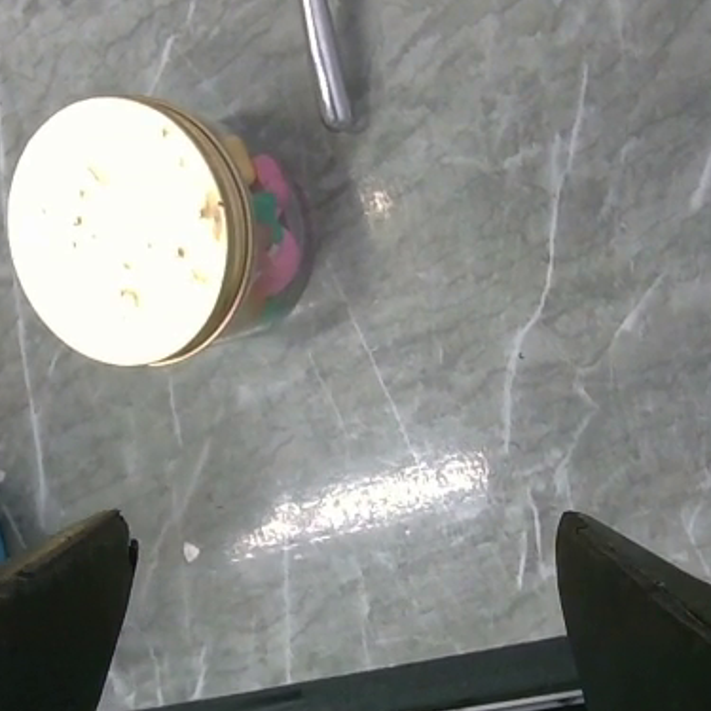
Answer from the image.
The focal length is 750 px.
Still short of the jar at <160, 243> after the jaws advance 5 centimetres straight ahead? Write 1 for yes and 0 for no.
1
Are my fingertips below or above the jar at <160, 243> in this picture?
below
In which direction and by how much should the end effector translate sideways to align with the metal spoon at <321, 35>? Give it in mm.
11 to the left
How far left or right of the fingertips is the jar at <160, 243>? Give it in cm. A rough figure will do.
6 to the left
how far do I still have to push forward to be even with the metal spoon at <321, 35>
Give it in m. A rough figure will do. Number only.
0.17
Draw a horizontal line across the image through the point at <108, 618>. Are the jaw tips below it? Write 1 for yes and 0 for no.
0
